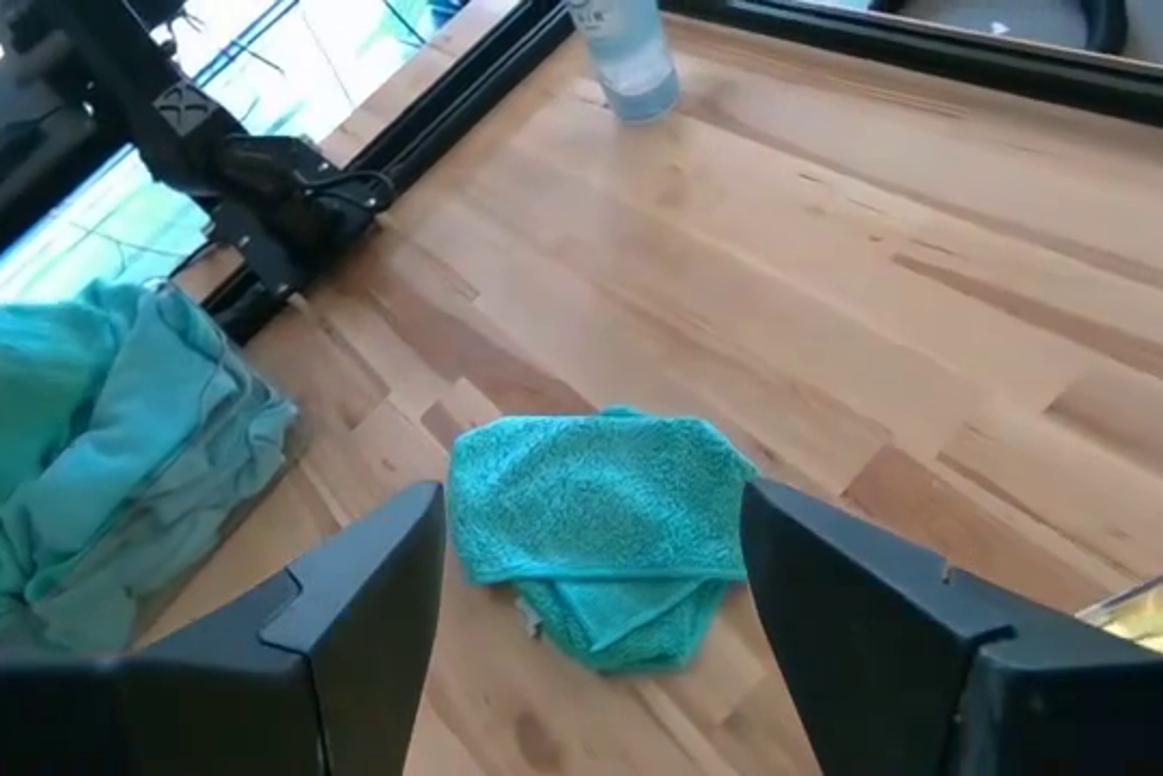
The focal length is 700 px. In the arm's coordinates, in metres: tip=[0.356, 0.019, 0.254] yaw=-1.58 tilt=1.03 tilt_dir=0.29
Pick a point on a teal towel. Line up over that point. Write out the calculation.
Teal towel: at (593, 496)
Spot straight below the gripper: (825, 741)
Error right in the image ≈ -0.090 m
Error up in the image ≈ 0.123 m
Image right, in the arm's axes = (cos(yaw), sin(yaw)) = (cos(-1.58), sin(-1.58)) = (-0.009, -1.000)
Image up, in the arm's axes = (-sin(yaw), cos(yaw)) = (1.000, -0.009)
Move = error right × image right + error up × image up = -0.090 × (-0.009, -1.000) + 0.123 × (1.000, -0.009) = (0.124, 0.089) m
New position = tip + move = (0.356, 0.019) + (0.124, 0.089) = (0.480, 0.108) m
Distance to move = √(0.124² + 0.089²) = 0.153 m
Already lined up (within 0.02 m)? 0.153 ≥ 0.02, so no
